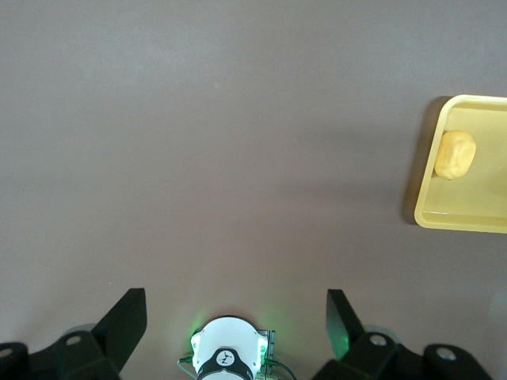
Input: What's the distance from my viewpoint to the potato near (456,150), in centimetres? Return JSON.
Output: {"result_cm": 54.6}
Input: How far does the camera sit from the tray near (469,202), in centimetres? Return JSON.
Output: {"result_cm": 61.5}
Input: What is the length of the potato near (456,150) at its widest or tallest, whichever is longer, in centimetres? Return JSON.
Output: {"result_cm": 8.9}
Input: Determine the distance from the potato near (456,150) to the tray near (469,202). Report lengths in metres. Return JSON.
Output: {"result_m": 0.137}
